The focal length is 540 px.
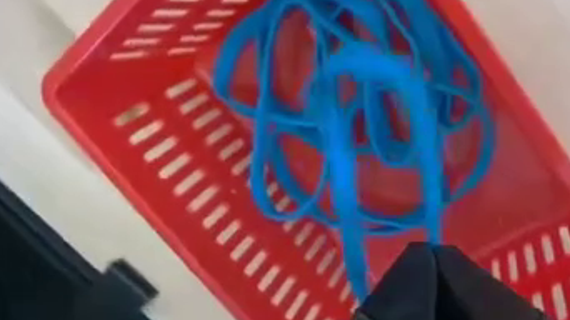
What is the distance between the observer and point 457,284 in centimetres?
8.1

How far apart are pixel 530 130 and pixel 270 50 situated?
0.320 feet

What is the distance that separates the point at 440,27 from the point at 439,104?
25 mm

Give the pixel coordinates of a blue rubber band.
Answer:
(349,185)

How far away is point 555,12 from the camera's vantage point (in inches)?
6.10

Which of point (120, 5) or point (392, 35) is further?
point (392, 35)

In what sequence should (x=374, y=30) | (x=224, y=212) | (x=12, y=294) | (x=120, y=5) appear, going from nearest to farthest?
(x=120, y=5), (x=374, y=30), (x=224, y=212), (x=12, y=294)

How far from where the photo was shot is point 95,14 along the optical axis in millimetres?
219

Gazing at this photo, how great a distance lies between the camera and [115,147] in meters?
0.17

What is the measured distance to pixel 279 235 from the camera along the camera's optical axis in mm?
205

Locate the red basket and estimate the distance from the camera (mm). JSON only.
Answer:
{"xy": [184, 85], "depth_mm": 205}

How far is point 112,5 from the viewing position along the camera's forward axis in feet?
0.49

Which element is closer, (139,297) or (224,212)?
(224,212)

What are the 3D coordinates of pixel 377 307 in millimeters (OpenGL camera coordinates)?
(13, -21, -74)

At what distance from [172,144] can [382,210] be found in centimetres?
7.8

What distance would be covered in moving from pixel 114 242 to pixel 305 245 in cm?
10.2

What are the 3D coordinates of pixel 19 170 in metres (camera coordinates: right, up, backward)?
(-0.118, -0.005, -0.270)

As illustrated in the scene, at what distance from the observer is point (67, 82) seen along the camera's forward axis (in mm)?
163

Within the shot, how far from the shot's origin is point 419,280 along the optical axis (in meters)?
0.08
